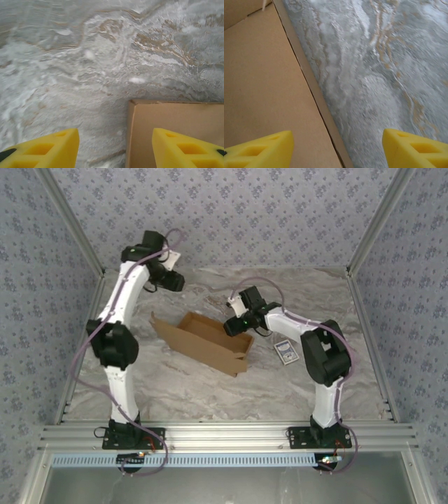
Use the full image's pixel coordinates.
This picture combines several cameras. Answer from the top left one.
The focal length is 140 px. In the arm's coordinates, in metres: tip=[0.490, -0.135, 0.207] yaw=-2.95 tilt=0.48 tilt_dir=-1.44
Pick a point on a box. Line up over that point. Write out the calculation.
Box: pixel (175, 122)
Spot straight below the gripper: (112, 104)
Offset right in the picture ~ 0.127 m
Offset up in the picture ~ -0.038 m
Picture right, in the arm's axes = (cos(yaw), sin(yaw)) = (cos(-2.95), sin(-2.95)) = (-0.982, -0.190)
Picture up, in the arm's axes = (-sin(yaw), cos(yaw)) = (0.190, -0.982)
Move = offset right * picture right + offset up * picture up = 0.127 * (-0.982, -0.190) + (-0.038) * (0.190, -0.982) = (-0.132, 0.013) m
New position = tip + move = (0.490, -0.135) + (-0.132, 0.013) = (0.358, -0.122) m
Length of the move = sqrt((-0.132)**2 + 0.013**2) = 0.133 m
Lined up before moving (within 0.02 m)? 0.133 >= 0.02, so no
